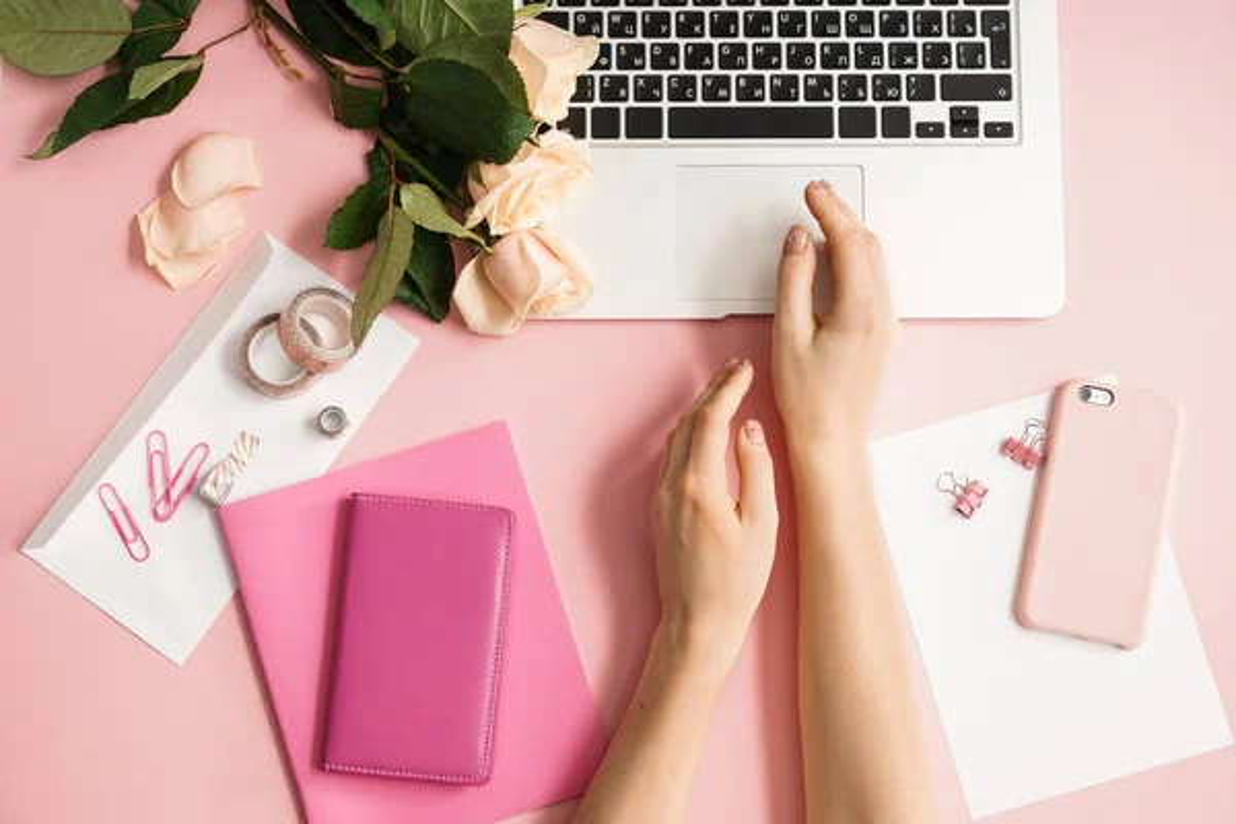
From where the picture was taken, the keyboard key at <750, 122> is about 92.3 cm away.
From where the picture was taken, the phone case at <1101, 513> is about 93.7 cm away.
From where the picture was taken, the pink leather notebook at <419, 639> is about 91.6 cm away.
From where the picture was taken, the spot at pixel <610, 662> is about 93.7 cm away.
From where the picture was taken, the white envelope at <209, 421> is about 92.8 cm away.
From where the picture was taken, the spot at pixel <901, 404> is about 94.9 cm away.
